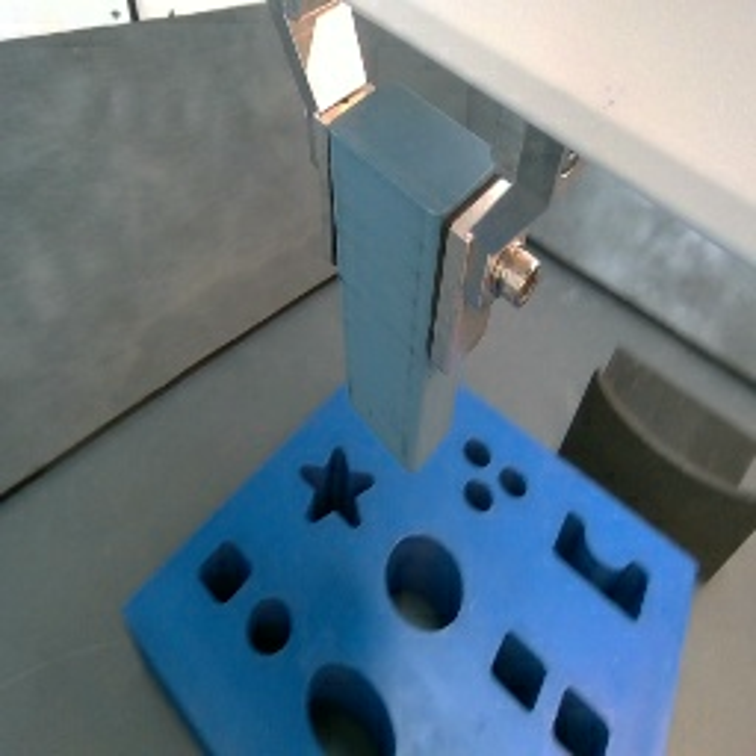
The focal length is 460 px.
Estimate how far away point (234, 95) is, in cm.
41.5
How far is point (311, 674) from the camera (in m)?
0.215
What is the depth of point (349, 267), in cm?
15.0
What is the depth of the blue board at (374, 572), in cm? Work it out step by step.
Physical size ≈ 30.1 cm
Endpoints: (157, 572), (692, 572)
Size in the image = 692 - 157 = 535 px
Depth = focal length × physical size / size in the image = 460 × 30.1 / 535 = 25.9 cm
